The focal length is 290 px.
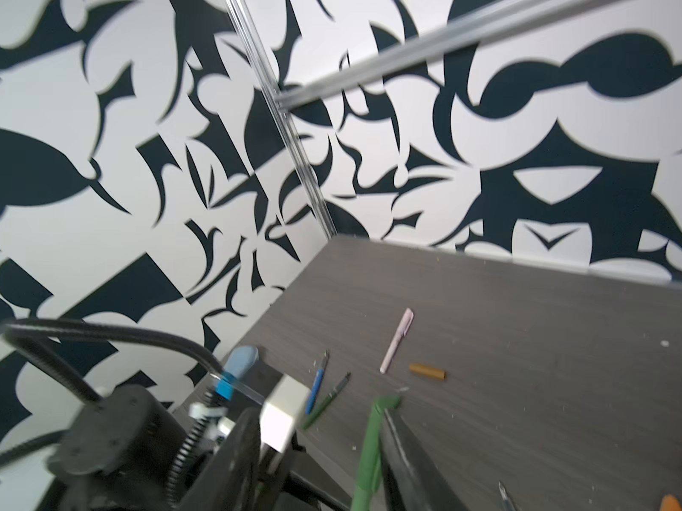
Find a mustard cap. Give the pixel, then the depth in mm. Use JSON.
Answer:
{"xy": [427, 371], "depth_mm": 488}

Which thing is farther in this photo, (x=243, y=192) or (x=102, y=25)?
(x=243, y=192)

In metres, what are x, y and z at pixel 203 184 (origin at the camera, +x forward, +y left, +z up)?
(0.674, 0.335, 0.161)

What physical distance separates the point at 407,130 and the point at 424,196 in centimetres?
15.0

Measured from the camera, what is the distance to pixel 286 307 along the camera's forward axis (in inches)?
29.79

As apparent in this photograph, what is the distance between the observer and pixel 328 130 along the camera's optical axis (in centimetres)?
74.5

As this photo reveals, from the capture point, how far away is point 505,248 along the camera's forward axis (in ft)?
2.128

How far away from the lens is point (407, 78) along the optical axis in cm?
55.6

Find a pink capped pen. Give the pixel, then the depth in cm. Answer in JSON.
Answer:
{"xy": [397, 341], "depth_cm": 55.4}

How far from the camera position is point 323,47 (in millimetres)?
611

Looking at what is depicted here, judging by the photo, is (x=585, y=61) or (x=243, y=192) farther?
(x=243, y=192)

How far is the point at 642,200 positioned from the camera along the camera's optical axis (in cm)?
46.9

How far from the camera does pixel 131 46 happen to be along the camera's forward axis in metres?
0.535

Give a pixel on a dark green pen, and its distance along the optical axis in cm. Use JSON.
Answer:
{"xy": [328, 400], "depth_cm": 51.3}

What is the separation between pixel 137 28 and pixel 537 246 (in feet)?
2.913

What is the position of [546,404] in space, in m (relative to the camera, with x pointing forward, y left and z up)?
(0.410, -0.279, -0.191)

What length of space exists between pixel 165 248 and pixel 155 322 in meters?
0.161

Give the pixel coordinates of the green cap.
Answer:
(372, 442)

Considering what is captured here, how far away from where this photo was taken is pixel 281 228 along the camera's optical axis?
85.8cm

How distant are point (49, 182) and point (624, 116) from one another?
35.74 inches

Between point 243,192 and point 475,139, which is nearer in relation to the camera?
point 475,139
